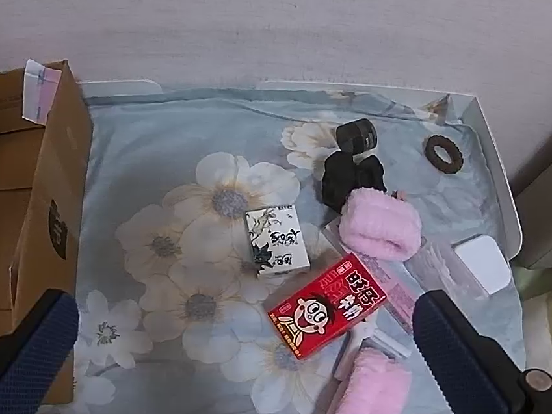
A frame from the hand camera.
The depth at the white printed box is 13.2 in.
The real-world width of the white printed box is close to 1.8 in.
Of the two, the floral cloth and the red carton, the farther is the floral cloth.
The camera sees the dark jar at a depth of 15.0 in.
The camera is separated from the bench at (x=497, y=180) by 14.0 in.
